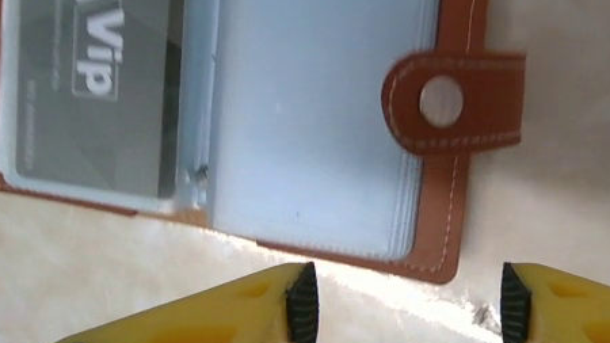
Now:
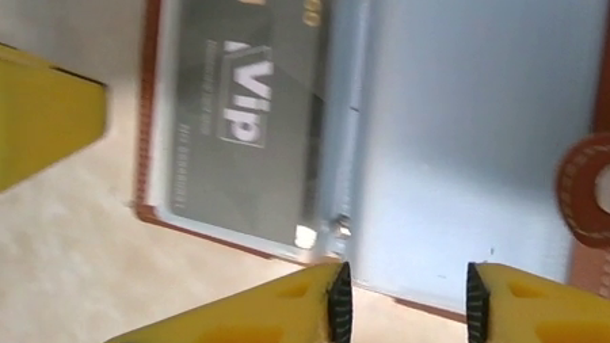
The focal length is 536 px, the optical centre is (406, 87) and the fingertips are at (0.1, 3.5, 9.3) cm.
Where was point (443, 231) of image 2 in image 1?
[298, 169]
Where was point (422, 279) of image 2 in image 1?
[282, 219]
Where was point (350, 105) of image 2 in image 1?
[209, 54]
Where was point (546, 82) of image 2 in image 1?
[389, 19]
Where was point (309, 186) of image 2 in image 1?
[168, 137]
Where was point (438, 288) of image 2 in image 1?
[298, 226]
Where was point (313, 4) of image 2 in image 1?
out of view
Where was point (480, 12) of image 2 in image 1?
out of view
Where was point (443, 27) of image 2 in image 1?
out of view
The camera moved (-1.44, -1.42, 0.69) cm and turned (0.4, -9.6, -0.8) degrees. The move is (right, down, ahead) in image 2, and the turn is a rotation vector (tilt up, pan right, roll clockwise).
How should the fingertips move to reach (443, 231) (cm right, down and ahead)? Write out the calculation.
Match in image 1: (298, 169)
Lens distortion: small
With the camera's turn undone = (298, 169) rotated by (-0.4, 9.6, 0.8) degrees = (388, 170)
Shift in y = 170 - 231 = -61 px
Pixels from centre = 170 - 87 = 83 px
Depth = (focal length * move down - pixels from centre * move ahead) / shift = (536 * (-1.42) - 83 * 0.69) / (-61) = (-761.12 - 57.27) / (-61) = -818.39 / (-61) = 13.4 cm
Right of the camera = (x - centre x) * depth / focal length = (443 - 406) * 13.4 / 536 = 0.9 cm
Down from the camera = (y - centre y) * depth / focal length = (231 - 87) * 13.4 / 536 = 3.6 cm
From the fingertips = (right, down, depth) - fingertips = (0.9, 3.6, 13.4) - (0.1, 3.5, 9.3) = (0.8, 0.1, 4.1) cm
Is that point where the fingertips would close? no
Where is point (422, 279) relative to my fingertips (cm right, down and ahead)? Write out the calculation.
Match in image 1: (282, 219)
Lens distortion: small
With the camera's turn undone = (282, 219) rotated by (-0.4, 9.6, 0.8) degrees = (372, 219)
Shift in y = 219 - 279 = -60 px
Pixels from centre = 219 - 87 = 132 px
Depth = (focal length * move down - pixels from centre * move ahead) / shift = (536 * (-1.42) - 132 * 0.69) / (-60) = (-761.12 - 91.08) / (-60) = -852.2 / (-60) = 14.2 cm
Right of the camera = (x - centre x) * depth / focal length = (422 - 406) * 14.2 / 536 = 0.4 cm
Down from the camera = (y - centre y) * depth / focal length = (279 - 87) * 14.2 / 536 = 5.1 cm
From the fingertips = (right, down, depth) - fingertips = (0.4, 5.1, 14.2) - (0.1, 3.5, 9.3) = (0.3, 1.6, 4.9) cm
Is that point where the fingertips would close? no
